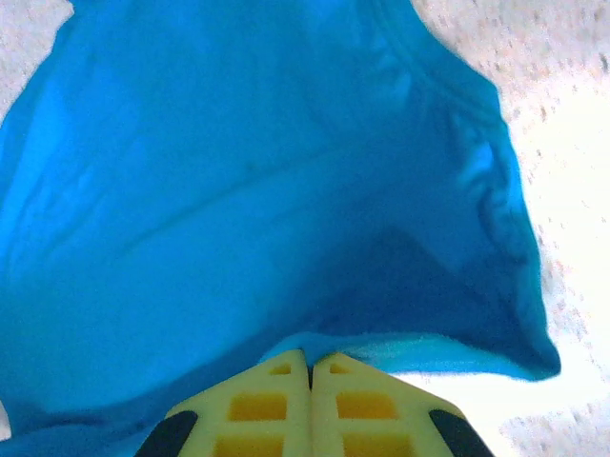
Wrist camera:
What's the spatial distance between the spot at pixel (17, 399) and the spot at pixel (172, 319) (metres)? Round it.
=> Approximately 0.29 metres.
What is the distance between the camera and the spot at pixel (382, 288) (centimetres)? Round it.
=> Approximately 24 centimetres.
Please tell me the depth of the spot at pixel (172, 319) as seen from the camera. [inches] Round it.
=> Around 13 inches.
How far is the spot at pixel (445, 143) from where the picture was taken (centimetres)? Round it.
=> Estimated at 21 centimetres.
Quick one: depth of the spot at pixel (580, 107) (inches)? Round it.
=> 7 inches, roughly.
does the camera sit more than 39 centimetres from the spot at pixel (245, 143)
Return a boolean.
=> False
